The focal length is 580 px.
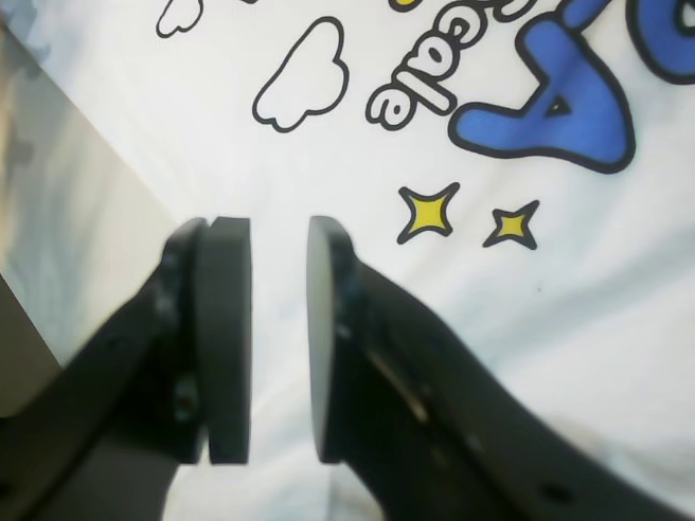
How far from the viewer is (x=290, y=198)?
0.28 meters

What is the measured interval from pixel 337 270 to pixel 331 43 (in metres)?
0.21

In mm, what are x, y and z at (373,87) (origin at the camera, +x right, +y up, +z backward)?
(11, 76, -263)

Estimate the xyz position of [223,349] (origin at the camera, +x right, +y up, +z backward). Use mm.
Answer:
(-20, -15, -93)

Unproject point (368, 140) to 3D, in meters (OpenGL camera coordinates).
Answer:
(0.008, 0.053, -0.261)

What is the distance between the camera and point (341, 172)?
266mm

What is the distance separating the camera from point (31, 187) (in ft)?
1.24

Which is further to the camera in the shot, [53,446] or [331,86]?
[331,86]

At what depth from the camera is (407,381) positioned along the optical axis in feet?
0.25

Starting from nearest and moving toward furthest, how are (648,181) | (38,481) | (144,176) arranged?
(38,481) → (648,181) → (144,176)

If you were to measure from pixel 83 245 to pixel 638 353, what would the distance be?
11.79 inches

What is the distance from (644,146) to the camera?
8.22 inches

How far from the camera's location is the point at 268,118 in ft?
0.95

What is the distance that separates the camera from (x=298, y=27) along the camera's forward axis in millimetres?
286

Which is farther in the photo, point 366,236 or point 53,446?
point 366,236

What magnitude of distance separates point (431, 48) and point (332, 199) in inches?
2.99

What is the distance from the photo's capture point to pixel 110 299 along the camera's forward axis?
32.9 centimetres

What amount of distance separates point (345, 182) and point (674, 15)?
13.3 cm

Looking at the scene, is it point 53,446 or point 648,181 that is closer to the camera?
point 53,446

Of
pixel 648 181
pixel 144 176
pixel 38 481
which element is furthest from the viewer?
pixel 144 176

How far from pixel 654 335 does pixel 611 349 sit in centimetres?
1.4

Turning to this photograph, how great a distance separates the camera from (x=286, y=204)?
0.911ft

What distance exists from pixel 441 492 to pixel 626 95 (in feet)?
0.62
